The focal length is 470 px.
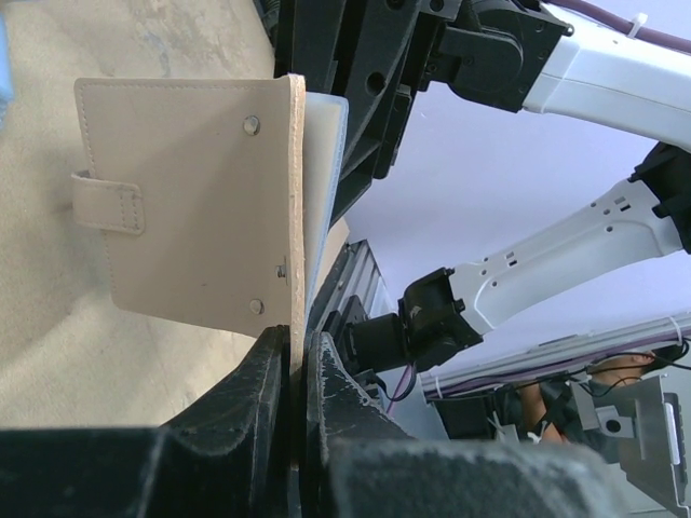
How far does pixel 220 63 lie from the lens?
0.486 meters

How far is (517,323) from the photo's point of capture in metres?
0.823

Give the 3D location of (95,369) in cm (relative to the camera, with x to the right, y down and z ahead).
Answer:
(-12.2, 5.4, 22.0)

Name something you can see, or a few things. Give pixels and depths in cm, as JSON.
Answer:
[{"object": "beige cover", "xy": [184, 194], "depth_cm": 18.2}]

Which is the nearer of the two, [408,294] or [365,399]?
[365,399]

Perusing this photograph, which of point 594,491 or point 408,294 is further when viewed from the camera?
point 408,294

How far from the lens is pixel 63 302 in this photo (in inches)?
8.46

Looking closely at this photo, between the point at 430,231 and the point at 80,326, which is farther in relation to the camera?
the point at 430,231

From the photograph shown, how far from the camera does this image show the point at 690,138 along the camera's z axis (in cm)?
34.5

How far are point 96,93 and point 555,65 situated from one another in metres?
0.265

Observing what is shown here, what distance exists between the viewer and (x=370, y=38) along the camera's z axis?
0.196m

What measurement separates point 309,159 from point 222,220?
0.064 m

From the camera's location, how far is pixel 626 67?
1.006ft

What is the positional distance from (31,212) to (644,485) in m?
0.917

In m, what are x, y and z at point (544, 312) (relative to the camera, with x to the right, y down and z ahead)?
(0.337, 0.091, 0.806)

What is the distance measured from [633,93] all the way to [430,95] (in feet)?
1.391

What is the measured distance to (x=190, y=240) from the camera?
187 millimetres

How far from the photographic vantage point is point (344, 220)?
0.753 meters
